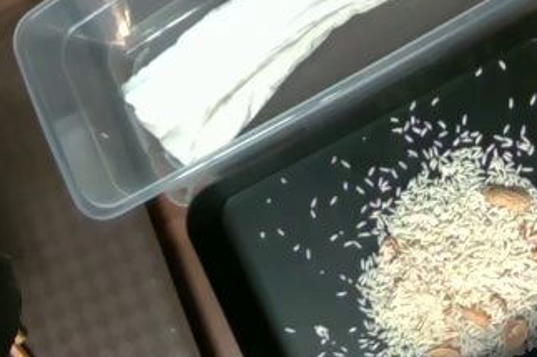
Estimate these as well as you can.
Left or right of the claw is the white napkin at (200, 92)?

left

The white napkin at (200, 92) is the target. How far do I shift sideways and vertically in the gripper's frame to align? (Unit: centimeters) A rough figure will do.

5 centimeters to the left, 7 centimeters down

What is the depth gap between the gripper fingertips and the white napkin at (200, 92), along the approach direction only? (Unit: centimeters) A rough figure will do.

25 centimeters

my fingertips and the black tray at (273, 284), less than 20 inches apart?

yes

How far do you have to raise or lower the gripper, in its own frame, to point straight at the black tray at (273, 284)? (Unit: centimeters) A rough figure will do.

19 centimeters down

